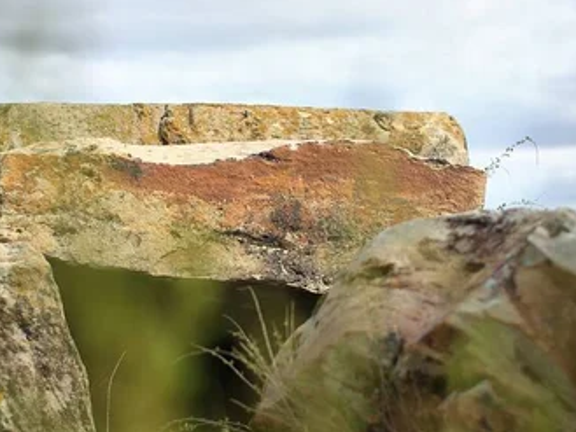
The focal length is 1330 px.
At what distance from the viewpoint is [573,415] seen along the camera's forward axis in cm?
271

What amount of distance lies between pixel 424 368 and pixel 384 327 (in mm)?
201

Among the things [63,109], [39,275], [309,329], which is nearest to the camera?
[309,329]

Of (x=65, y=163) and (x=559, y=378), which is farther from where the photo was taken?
(x=65, y=163)

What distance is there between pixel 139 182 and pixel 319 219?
764 millimetres

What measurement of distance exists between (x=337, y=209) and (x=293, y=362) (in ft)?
7.42

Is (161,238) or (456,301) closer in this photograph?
(456,301)

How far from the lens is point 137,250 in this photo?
5.08 m

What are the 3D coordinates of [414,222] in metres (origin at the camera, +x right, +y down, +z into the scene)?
(0.32, 0.02, 3.37)

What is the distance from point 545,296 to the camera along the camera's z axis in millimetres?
2795

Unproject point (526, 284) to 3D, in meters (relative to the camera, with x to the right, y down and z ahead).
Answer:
(0.50, 0.14, 2.81)

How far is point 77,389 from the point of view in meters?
4.80

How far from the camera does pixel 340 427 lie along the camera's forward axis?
3.01m

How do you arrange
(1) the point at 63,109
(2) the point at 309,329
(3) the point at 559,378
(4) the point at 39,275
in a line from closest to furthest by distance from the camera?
(3) the point at 559,378 → (2) the point at 309,329 → (4) the point at 39,275 → (1) the point at 63,109

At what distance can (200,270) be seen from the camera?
179 inches

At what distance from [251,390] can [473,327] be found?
9.89 feet

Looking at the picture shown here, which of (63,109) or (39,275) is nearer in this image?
(39,275)

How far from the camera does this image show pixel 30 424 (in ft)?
15.5

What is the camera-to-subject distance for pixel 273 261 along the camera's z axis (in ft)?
17.3

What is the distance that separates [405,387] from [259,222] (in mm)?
2443

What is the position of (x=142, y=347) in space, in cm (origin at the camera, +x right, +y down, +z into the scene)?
(-60, 54, 543)

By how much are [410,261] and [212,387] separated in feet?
8.58

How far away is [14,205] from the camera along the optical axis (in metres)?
5.00
